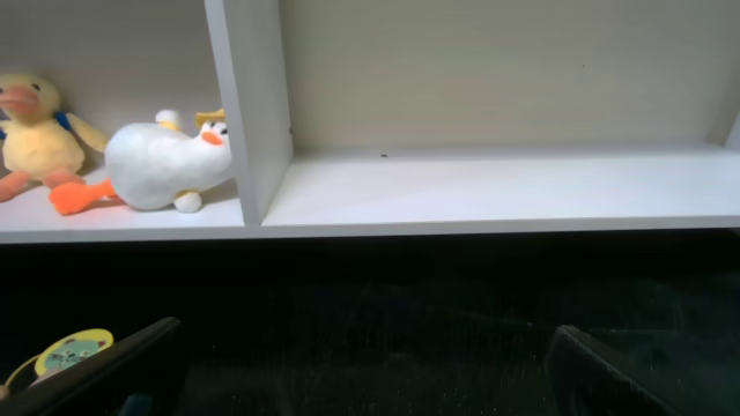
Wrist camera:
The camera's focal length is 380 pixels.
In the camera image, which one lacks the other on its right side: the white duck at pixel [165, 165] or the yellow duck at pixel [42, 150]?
the white duck
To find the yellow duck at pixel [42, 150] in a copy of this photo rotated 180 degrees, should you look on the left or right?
right
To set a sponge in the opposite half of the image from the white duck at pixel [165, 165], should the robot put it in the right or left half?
right
